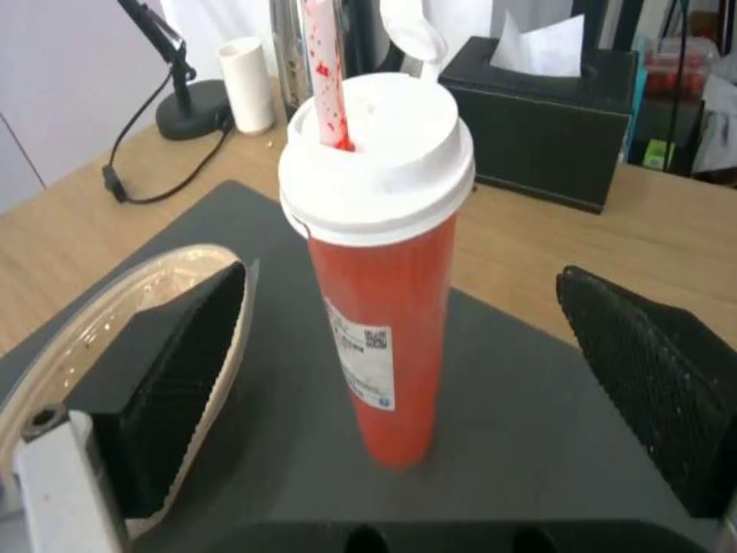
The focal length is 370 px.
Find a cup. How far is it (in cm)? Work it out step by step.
Pixel: (242, 54)
Opposite edges: (227, 90), (269, 81)
Size in pixels = sqrt((269 - 227)^2 + (90 - 81)^2) = 43 px
Real size ≈ 6.6 cm
Depth = focal length * real size / size in pixels = 370 * 6.6 / 43 = 56.8 cm
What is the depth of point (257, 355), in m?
0.347
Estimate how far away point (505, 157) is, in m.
0.441
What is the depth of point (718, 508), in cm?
7.2
